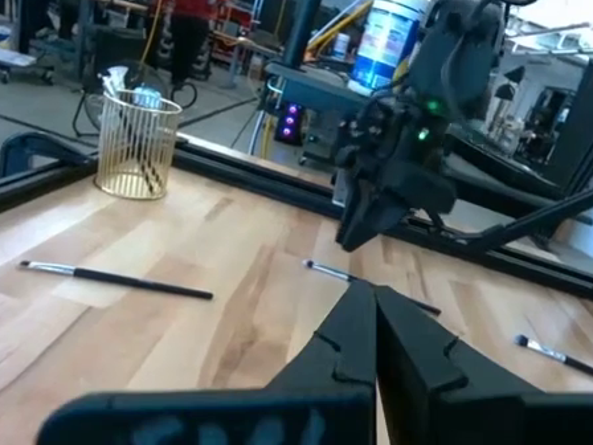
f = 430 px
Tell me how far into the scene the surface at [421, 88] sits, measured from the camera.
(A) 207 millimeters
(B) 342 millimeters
B
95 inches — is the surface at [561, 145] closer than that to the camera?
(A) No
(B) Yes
A
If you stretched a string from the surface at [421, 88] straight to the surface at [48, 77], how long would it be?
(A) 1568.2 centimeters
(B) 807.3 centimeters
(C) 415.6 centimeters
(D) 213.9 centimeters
C
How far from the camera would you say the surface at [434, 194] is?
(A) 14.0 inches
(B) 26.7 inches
A
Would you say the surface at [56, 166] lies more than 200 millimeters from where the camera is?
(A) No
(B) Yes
B
